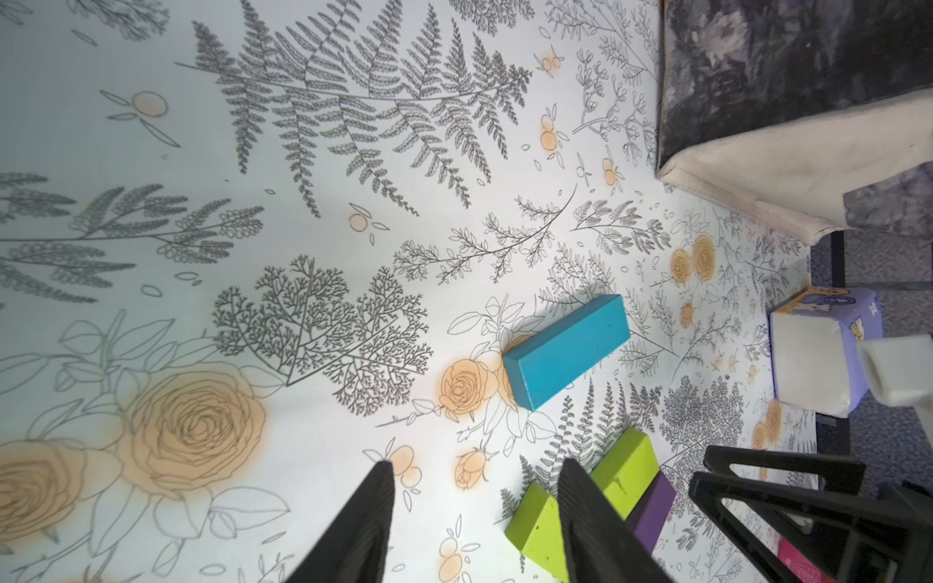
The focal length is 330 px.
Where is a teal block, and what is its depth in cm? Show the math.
Location: (566, 352)
Edges: (553, 323), (584, 373)
Size in the image = √((584 − 553)² + (373 − 323)²) = 59 px
Actual size ≈ 3.2 cm
Distance from the camera = focal length × actual size / size in the image = 330 × 3.2 / 59 = 17.9 cm
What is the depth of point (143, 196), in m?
0.107
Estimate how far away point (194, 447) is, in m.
0.113
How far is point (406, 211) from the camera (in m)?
0.153
